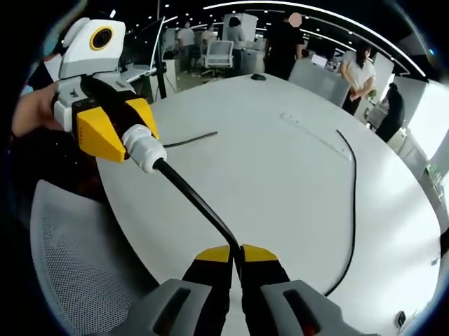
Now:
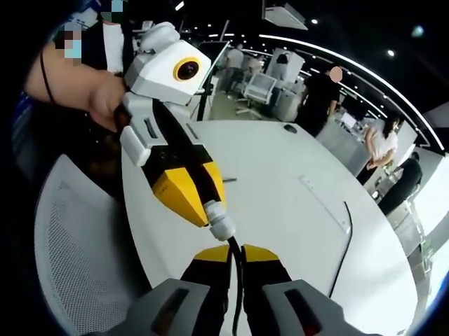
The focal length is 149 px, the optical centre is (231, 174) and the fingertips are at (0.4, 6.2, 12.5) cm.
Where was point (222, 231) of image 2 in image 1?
[141, 153]
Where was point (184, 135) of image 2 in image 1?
[110, 88]
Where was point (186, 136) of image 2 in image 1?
[112, 88]
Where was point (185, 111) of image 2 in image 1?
[115, 74]
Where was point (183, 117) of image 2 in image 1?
[112, 78]
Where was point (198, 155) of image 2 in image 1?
[123, 97]
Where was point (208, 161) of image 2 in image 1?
[132, 98]
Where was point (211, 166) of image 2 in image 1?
[136, 101]
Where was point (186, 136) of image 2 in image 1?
[111, 88]
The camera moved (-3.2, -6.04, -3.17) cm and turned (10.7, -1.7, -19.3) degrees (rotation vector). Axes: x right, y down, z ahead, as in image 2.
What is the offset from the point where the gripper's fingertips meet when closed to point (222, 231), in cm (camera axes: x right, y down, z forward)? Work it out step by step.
Same point in image 1: (141, 153)
Lens distortion: too large to triangulate
Estimated depth ≈ 10.6 cm
Right of the camera ≈ -0.7 cm
Down from the camera ≈ 4.3 cm
From the fingertips = (right, down, depth) − fingertips = (-0.7, 4.3, 10.6) − (0.4, 6.2, 12.5) = (-1.1, -1.9, -1.9) cm
Would the fingertips close on that exact spot? no
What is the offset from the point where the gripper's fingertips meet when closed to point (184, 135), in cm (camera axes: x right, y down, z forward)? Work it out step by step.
Same point in image 1: (110, 88)
Lens distortion: too large to triangulate
Estimated depth ≈ 13.2 cm
Right of the camera ≈ -4.4 cm
Down from the camera ≈ -3.7 cm
From the fingertips = (right, down, depth) − fingertips = (-4.4, -3.7, 13.2) − (0.4, 6.2, 12.5) = (-4.8, -9.9, 0.7) cm
Would the fingertips close on that exact spot? no
